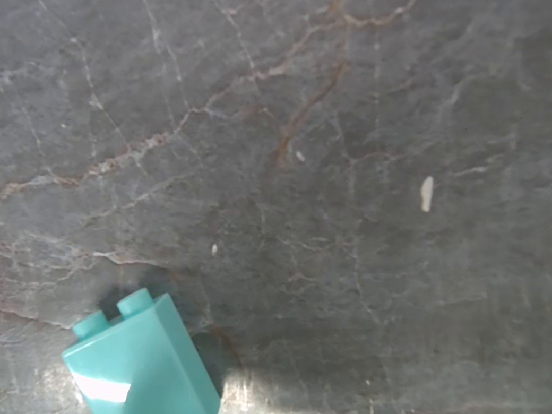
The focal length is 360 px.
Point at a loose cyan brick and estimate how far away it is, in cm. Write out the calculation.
Position in the image: (142, 379)
Endpoints: (87, 404), (197, 350)
Apparent size = sqrt((197 - 87)^2 + (404 - 350)^2) = 123 px
True size: about 3.5 cm
Depth = focal length * true size / apparent size = 360 * 3.5 / 123 = 10.2 cm
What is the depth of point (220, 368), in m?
0.12
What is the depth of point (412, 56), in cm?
9.4
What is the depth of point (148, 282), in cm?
11.2
